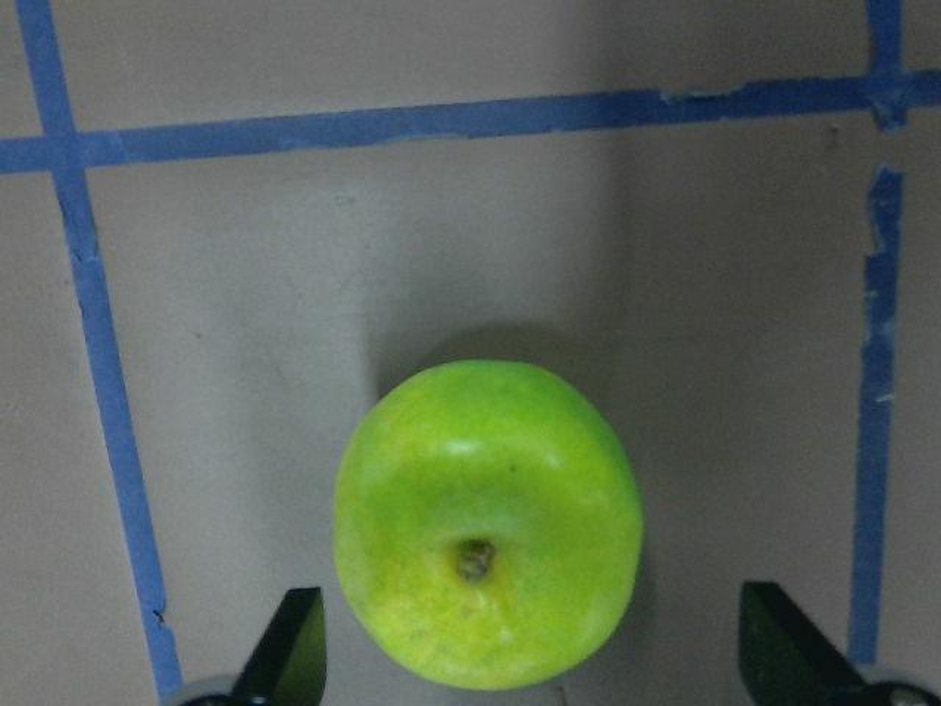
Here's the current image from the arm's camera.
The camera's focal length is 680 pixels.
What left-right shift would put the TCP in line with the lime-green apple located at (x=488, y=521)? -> 0.009 m to the left
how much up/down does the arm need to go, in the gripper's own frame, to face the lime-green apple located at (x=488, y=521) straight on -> 0.019 m up
